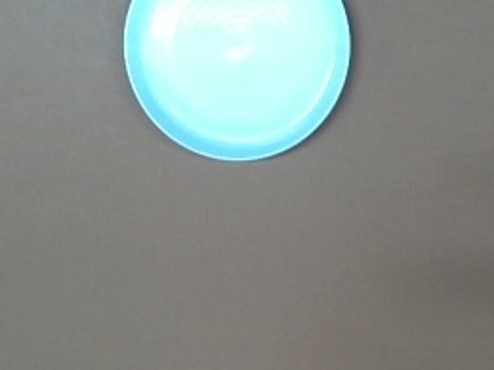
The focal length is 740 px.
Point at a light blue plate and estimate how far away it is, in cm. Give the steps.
Position in the image: (237, 27)
Edge pixels: (124, 44), (349, 44)
Apparent size = 349 - 124 = 225 px
Actual size: about 18.4 cm
Distance from the camera = focal length * actual size / apparent size = 740 * 18.4 / 225 = 60.5 cm
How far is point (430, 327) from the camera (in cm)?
64.9
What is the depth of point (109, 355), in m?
0.674
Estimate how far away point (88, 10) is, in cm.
62.1
